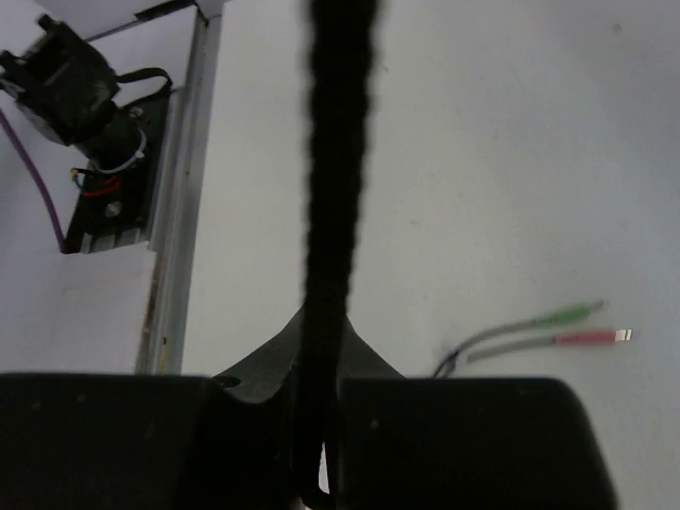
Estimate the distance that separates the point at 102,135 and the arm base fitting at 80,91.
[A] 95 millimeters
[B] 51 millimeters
B
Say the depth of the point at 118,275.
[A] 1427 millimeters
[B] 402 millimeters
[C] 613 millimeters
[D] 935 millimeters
B
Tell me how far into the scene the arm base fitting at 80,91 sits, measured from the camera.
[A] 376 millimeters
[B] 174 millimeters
A
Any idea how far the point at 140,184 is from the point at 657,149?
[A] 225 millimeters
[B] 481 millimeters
B
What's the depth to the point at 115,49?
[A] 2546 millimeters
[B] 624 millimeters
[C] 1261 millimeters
B
